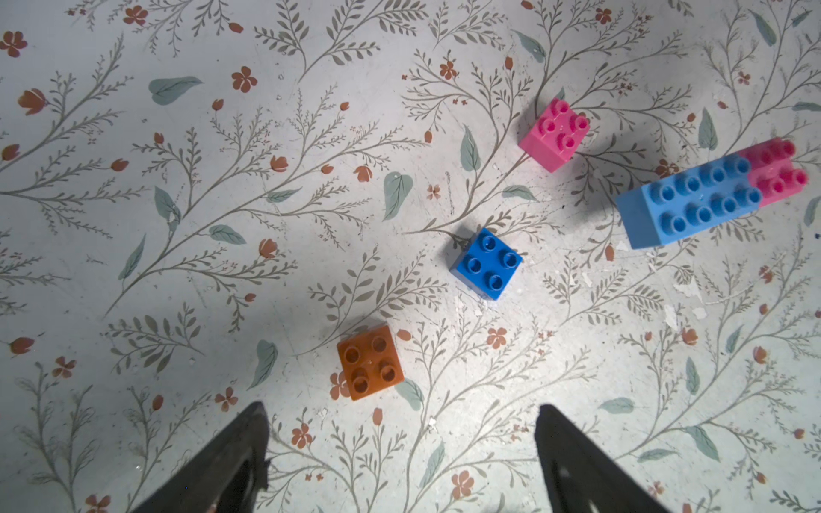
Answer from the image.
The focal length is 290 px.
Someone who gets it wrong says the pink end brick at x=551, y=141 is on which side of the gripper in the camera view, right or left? Left
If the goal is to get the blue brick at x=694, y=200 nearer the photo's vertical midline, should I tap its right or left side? Right
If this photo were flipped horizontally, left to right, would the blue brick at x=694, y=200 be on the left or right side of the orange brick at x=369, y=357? Left
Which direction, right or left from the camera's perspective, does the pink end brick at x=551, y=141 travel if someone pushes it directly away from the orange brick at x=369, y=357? Right
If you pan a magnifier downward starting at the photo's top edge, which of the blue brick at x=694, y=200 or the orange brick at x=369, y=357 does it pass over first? The blue brick
